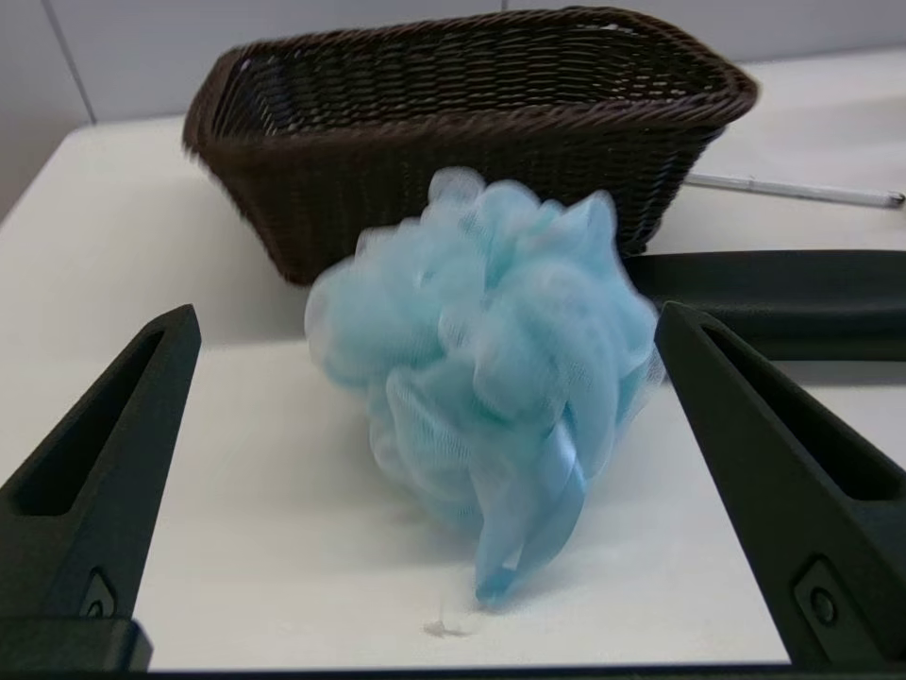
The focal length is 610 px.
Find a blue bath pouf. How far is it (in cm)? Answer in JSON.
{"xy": [485, 368], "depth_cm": 21.1}
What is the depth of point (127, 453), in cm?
8.4
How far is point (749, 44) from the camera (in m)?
0.590
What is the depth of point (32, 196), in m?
0.508
